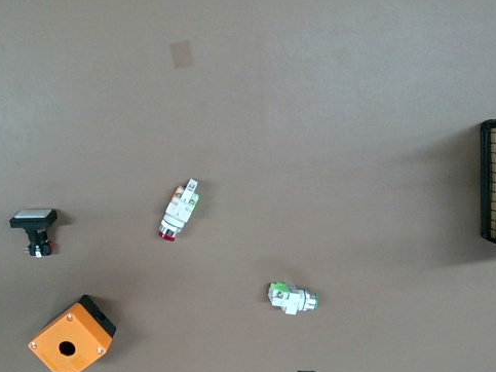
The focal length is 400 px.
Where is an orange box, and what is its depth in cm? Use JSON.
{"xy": [76, 339], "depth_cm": 50.6}
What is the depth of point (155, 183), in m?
0.523
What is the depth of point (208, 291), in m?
0.560
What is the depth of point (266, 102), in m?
0.499
